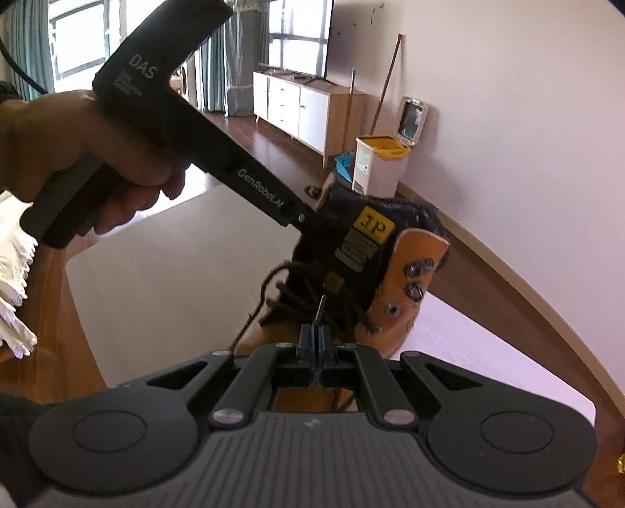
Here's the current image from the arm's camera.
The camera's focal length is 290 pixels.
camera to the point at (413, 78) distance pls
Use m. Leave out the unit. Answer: 1.40
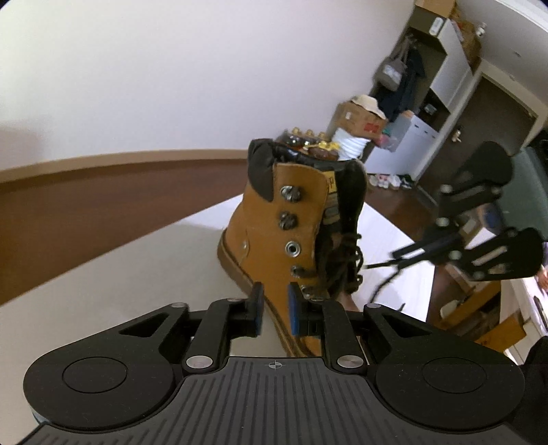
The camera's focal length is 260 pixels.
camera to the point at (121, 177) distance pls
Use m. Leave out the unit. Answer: 1.30
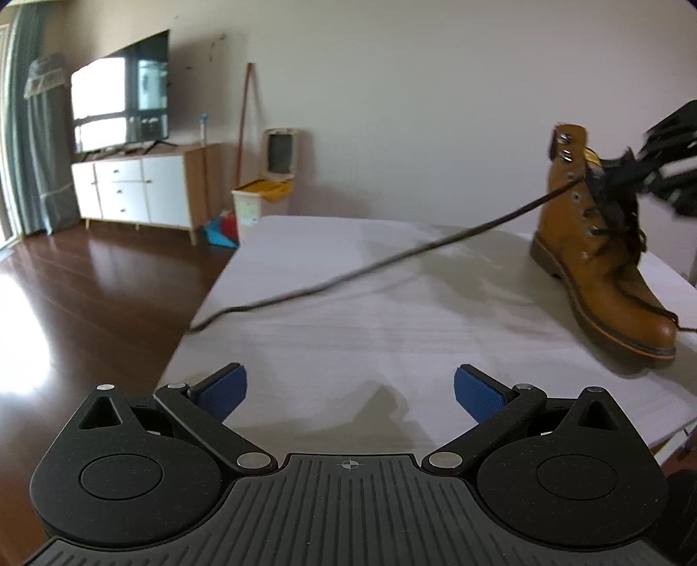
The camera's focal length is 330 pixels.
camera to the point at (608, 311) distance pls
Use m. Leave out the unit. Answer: 0.22
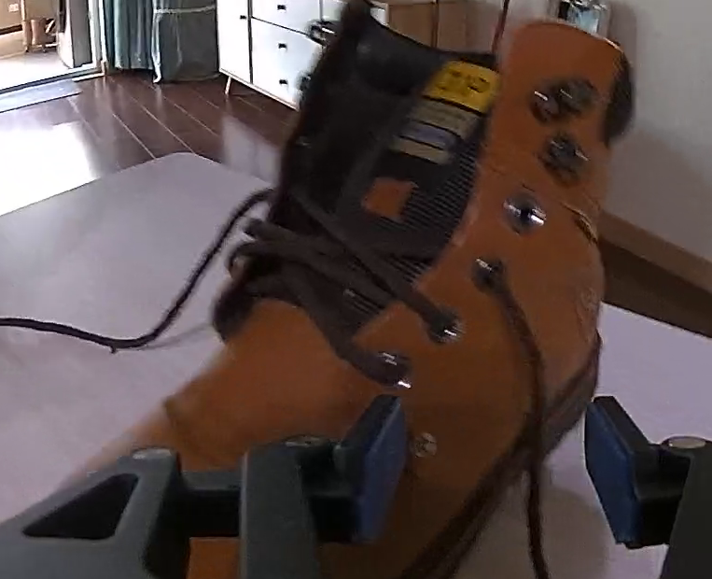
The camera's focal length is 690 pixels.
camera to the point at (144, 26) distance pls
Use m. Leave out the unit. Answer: 3.48
